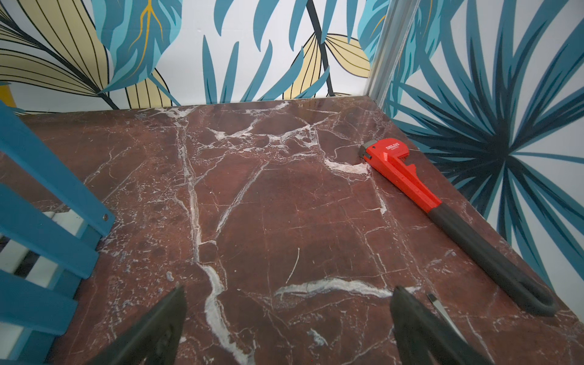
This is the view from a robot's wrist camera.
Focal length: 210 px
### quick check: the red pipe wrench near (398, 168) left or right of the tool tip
Right.

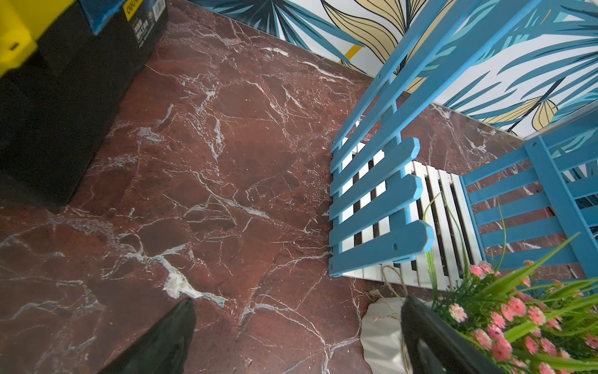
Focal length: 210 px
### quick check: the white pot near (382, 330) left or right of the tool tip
Right.

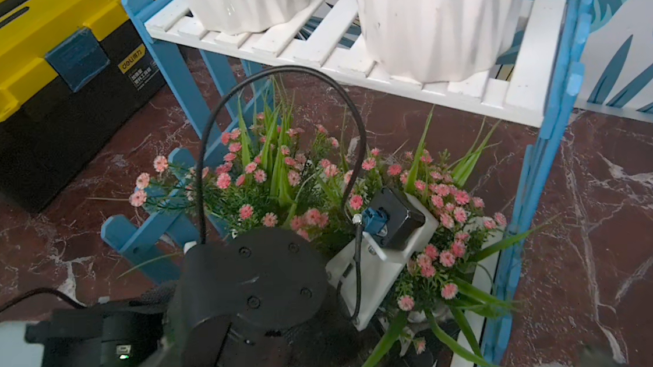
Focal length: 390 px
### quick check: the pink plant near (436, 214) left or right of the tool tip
Right.

